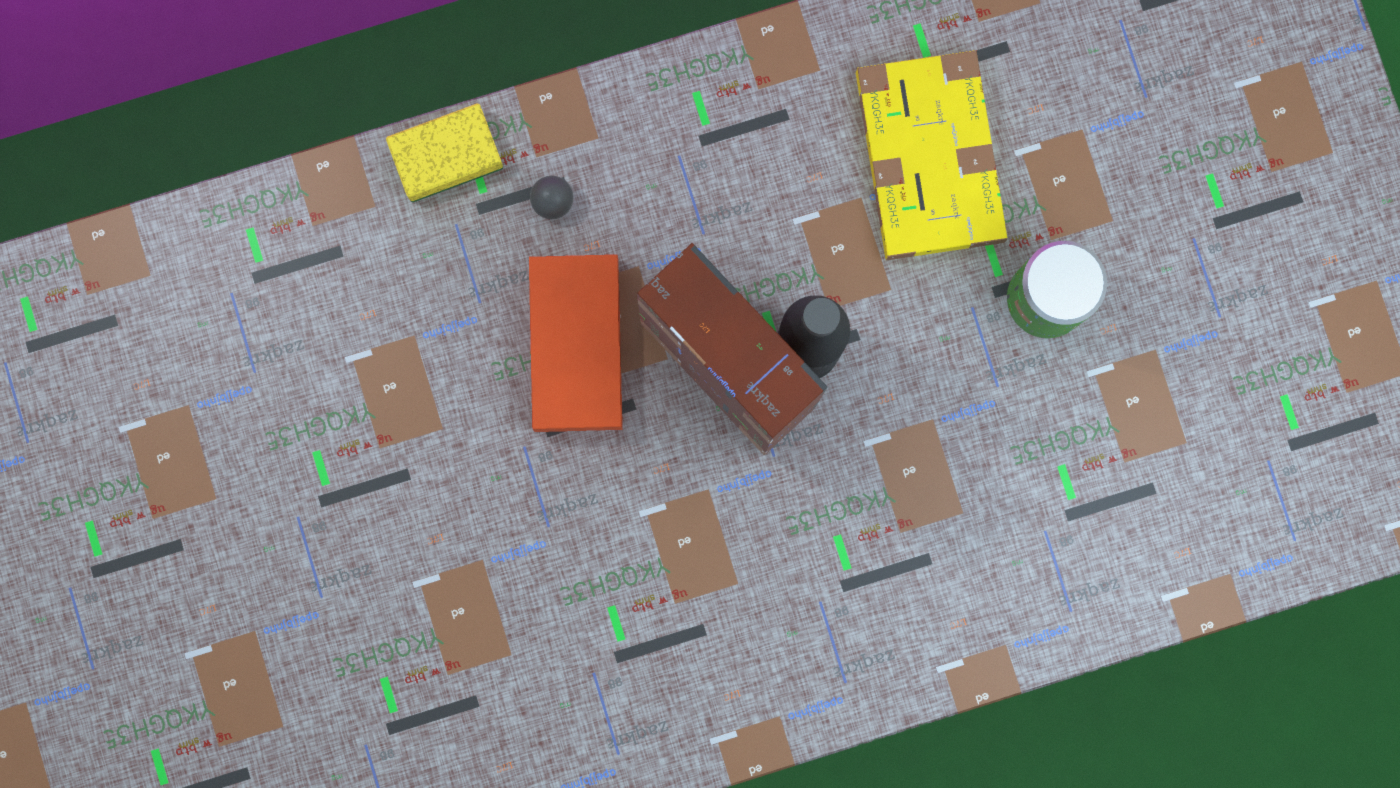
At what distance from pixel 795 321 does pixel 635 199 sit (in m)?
0.26

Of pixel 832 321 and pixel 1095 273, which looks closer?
pixel 832 321

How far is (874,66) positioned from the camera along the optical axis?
219.3 cm

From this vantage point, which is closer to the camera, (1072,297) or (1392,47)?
(1072,297)

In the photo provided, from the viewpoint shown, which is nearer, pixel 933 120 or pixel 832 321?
pixel 832 321

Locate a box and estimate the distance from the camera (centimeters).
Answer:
(728,349), 198.5 centimeters

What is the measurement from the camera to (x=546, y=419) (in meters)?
2.15

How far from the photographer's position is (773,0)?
122.56 inches

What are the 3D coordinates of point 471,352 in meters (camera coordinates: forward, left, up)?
(2.188, 0.209, 0.038)

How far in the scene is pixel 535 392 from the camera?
84.62 inches

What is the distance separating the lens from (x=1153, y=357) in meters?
2.19

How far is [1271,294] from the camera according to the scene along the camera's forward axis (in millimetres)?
2199

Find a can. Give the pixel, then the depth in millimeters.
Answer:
[1057, 289], 2087 millimeters

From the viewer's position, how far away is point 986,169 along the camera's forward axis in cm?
218.4

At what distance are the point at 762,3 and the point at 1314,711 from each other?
1.15m

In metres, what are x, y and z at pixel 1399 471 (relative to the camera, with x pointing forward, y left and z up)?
(2.184, -0.639, -0.071)

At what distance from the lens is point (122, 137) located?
3.09 m

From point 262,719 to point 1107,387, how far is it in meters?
0.82

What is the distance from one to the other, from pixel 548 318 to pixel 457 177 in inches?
6.06
